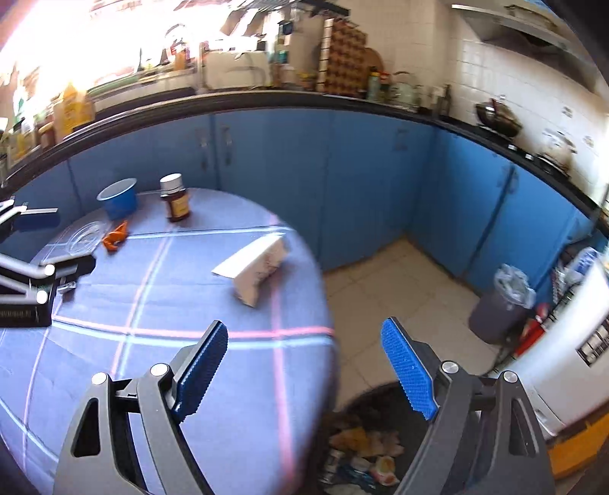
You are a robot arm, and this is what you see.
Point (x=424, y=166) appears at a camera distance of one hundred seven centimetres.
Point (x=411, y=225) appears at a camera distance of one hundred thirty-three centimetres.
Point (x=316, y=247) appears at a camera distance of ninety-six centimetres.
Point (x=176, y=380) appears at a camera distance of six centimetres.
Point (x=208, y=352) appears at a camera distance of nine centimetres.
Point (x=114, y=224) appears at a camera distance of thirty-two centimetres.
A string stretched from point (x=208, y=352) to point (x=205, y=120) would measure fifty-five centimetres.
